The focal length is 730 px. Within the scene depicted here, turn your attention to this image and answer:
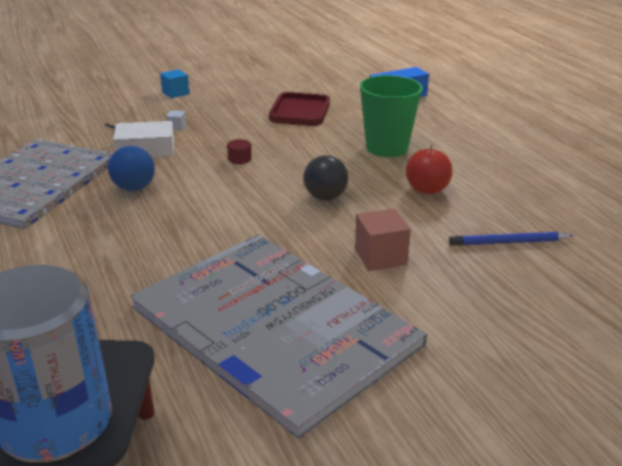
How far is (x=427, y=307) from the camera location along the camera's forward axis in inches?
28.97

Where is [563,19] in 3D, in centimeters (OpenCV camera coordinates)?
(57.6, -48.9, 164.3)

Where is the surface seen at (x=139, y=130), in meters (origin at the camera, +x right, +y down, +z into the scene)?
(-0.236, -0.141, 1.026)

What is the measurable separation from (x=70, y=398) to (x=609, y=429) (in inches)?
16.63

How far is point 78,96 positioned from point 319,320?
707 mm

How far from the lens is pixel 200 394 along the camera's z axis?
63.4 cm

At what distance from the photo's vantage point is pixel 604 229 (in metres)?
0.86

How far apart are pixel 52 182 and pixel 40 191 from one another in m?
0.03

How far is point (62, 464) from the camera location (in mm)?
484

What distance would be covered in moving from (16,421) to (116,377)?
99 mm

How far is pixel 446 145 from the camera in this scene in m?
1.06

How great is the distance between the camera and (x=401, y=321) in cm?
69.4

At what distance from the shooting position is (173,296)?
0.73 meters

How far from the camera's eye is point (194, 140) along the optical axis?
1071 millimetres

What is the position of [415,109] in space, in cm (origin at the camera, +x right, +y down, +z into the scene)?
(14.4, -16.9, 99.9)

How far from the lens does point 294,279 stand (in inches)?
29.63

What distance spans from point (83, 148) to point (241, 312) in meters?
0.44
